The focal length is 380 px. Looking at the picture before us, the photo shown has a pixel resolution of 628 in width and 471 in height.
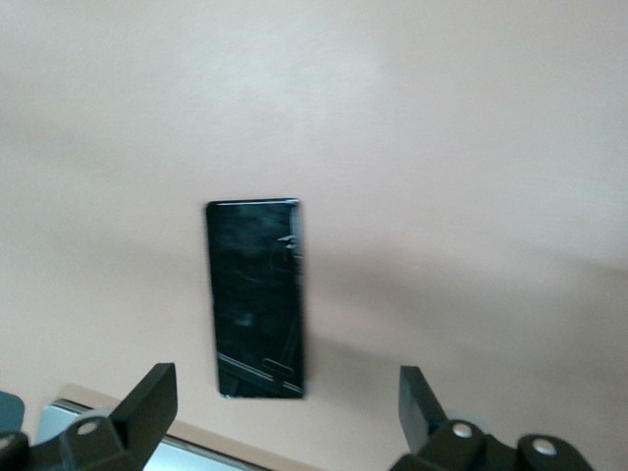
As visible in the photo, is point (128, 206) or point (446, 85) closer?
point (446, 85)

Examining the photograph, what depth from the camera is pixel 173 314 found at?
0.304 meters

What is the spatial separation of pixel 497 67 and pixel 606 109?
0.265ft

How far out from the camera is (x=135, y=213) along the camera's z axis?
29.3 cm

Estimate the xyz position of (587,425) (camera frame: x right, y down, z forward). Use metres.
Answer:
(0.211, 0.147, 0.294)

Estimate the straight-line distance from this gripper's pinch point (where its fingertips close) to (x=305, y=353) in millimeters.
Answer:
141

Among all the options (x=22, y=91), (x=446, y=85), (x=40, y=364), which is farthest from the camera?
(x=40, y=364)

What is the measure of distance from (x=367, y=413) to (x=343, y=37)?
286 mm

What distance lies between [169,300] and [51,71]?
194mm

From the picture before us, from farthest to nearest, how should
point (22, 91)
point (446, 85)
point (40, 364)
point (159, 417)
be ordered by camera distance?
1. point (40, 364)
2. point (22, 91)
3. point (446, 85)
4. point (159, 417)

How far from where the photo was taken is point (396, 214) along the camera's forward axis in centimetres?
28.0

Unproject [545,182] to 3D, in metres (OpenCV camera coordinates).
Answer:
(0.163, -0.039, 0.269)

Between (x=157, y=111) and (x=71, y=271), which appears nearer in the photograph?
(x=157, y=111)

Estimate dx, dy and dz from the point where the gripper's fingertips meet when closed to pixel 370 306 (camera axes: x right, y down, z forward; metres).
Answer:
(0.052, -0.006, 0.128)

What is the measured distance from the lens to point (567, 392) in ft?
0.955

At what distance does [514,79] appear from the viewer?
26.0cm

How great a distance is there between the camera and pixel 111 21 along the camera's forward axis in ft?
0.893

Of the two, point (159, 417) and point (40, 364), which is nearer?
point (159, 417)

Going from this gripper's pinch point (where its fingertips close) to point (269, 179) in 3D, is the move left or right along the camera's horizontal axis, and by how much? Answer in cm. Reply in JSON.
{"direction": "left", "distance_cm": 2.4}

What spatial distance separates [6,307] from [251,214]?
0.225 metres

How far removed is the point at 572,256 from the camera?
0.904 ft

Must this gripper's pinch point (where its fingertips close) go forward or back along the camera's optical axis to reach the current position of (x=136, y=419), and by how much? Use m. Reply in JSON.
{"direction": "back", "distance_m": 0.048}

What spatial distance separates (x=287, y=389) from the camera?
0.304 meters

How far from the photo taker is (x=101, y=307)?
0.307 metres

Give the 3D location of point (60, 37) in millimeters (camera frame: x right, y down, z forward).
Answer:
(-188, -147, 277)

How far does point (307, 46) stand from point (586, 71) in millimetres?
191

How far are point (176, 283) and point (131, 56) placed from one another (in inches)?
6.77
